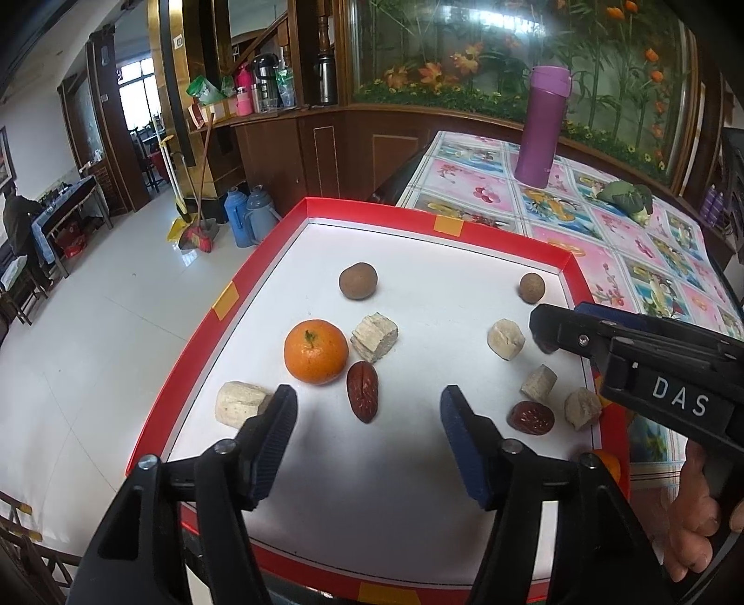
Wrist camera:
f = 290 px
Suppose the purple flask seen at (538, 120) and the orange seen at (316, 349) were aligned directly in front of the lens, one behind the other. Which would be hidden, the purple flask seen at (538, 120) or the orange seen at (316, 349)?
the purple flask
In a depth image where larger numbers mean farther from the camera, which would have the smaller value, the orange seen at (316, 349) or the purple flask seen at (538, 120)?
the orange
If this image were projected onto a thin translucent screen, which side of the purple flask seen at (538, 120) would the orange seen at (316, 349) seem to be on, left or right, to someone standing beside the projector?
left
To crop away whatever lies beyond the orange seen at (316, 349), on the side opposite the purple flask seen at (538, 120), which edge of the image would you trim, right or left?
left
